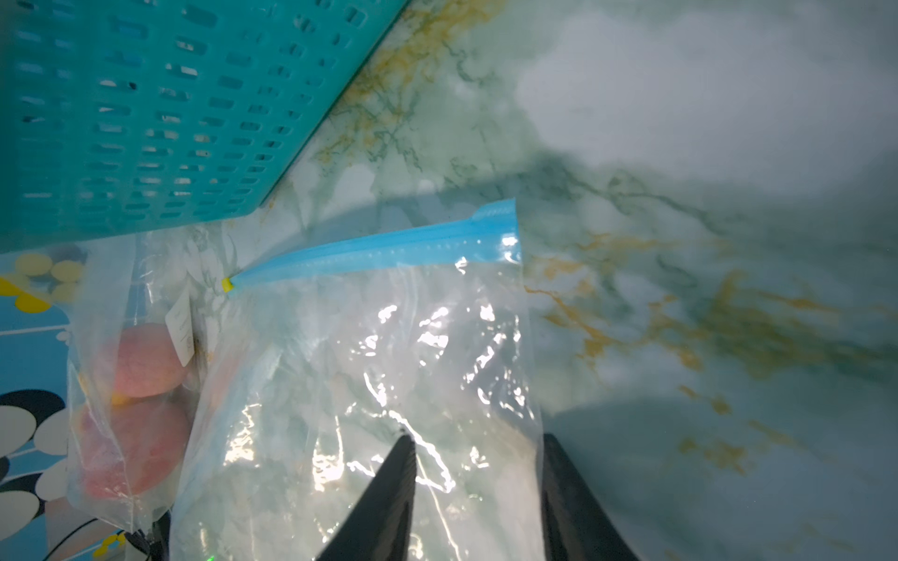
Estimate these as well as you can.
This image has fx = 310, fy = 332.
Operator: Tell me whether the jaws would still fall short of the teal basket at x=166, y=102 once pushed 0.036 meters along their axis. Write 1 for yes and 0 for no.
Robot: 1
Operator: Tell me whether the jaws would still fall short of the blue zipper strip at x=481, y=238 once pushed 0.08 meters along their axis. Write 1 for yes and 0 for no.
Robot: 0
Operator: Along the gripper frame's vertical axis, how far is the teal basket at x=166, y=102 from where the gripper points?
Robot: 0.089 meters up
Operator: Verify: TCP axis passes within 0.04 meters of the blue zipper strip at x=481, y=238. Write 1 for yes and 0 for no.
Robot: 0
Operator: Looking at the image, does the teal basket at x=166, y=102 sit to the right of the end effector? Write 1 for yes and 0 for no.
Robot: 0
